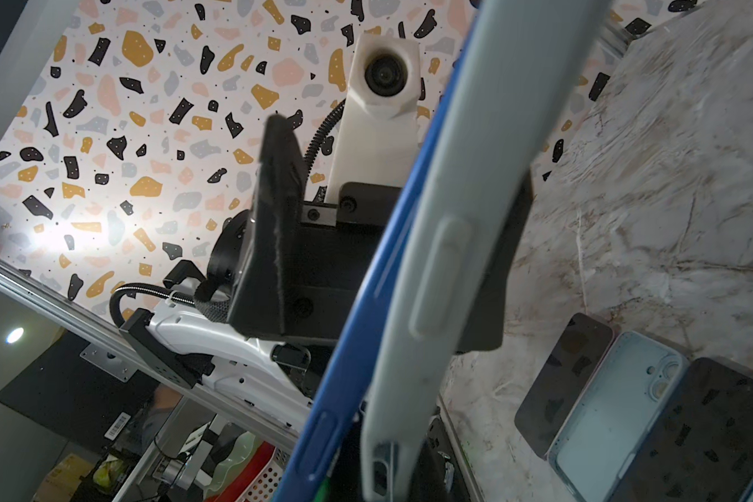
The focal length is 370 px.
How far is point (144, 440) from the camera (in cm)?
80.8
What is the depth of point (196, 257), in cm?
76.8
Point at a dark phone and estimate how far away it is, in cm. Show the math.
Location: (587, 337)
Opposite edges: (526, 440), (596, 321)
Span in pixels = √((596 - 526)² + (440 - 321)²) = 138 px
Real span ≈ 14.6 cm
Distance from the camera = focal length · real span / span in pixels = 370 · 14.6 / 138 = 39.1 cm
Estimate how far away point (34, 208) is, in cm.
73.7
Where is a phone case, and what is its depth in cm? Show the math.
Location: (627, 393)
Opposite edges: (570, 490), (657, 341)
Span in pixels = √((657 - 570)² + (490 - 341)²) = 173 px
Real span ≈ 14.9 cm
Distance from the camera = focal length · real span / span in pixels = 370 · 14.9 / 173 = 31.9 cm
